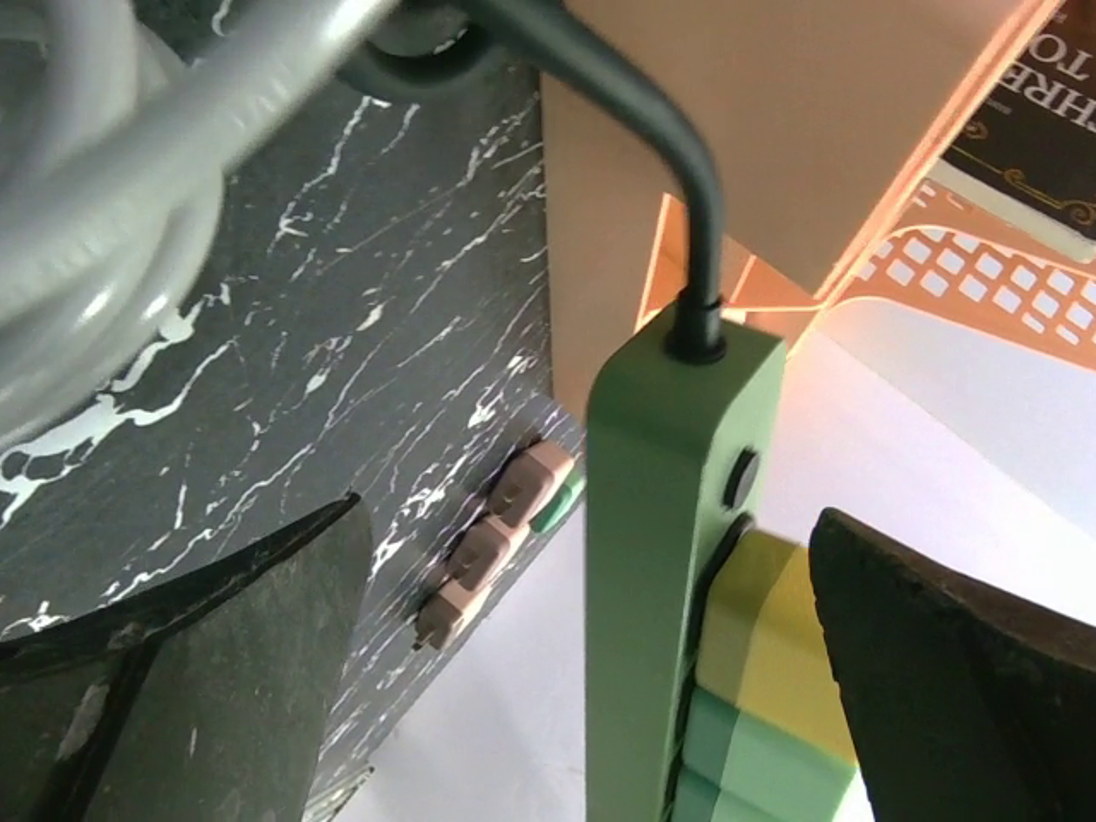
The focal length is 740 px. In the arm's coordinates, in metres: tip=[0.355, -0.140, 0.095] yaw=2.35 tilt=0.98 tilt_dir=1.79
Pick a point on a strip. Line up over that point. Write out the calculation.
Strip: at (661, 565)
Going straight down, the gripper lands at: (301, 280)
Error right in the picture ~ 0.002 m
Error up in the picture ~ -0.017 m
Picture right, in the arm's axes = (cos(yaw), sin(yaw)) = (cos(2.35), sin(2.35)) = (-0.703, 0.711)
Picture up, in the arm's axes = (-sin(yaw), cos(yaw)) = (-0.711, -0.703)
Move = error right * picture right + error up * picture up = 0.002 * (-0.703, 0.711) + (-0.017) * (-0.711, -0.703) = (0.011, 0.013) m
New position = tip + move = (0.355, -0.140) + (0.011, 0.013) = (0.366, -0.127) m
Distance to move = sqrt(0.011**2 + 0.013**2) = 0.017 m
Lined up already (within 0.02 m)? 0.017 < 0.02, so yes
